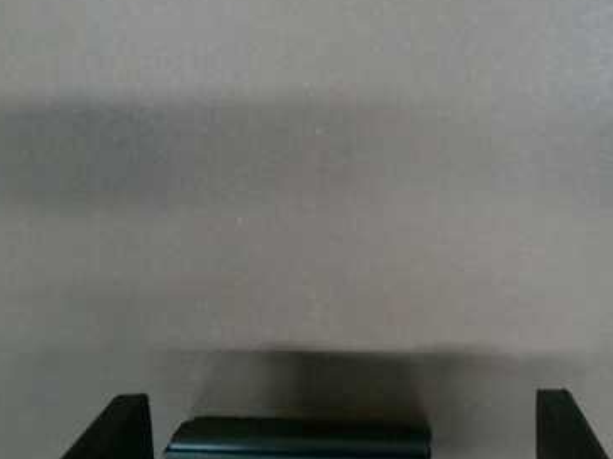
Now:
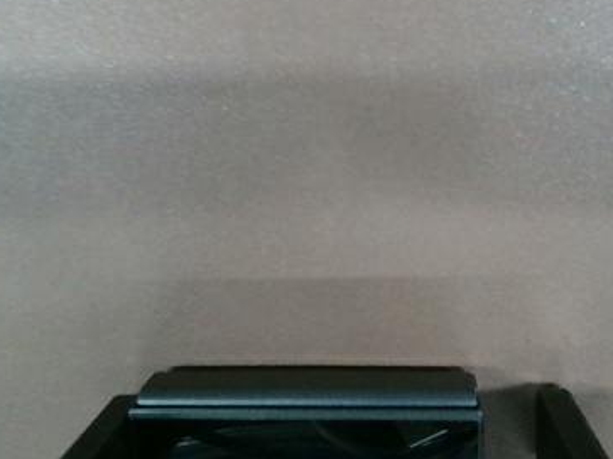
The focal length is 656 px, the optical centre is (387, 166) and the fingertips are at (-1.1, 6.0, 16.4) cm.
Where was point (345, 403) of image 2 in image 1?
[323, 446]
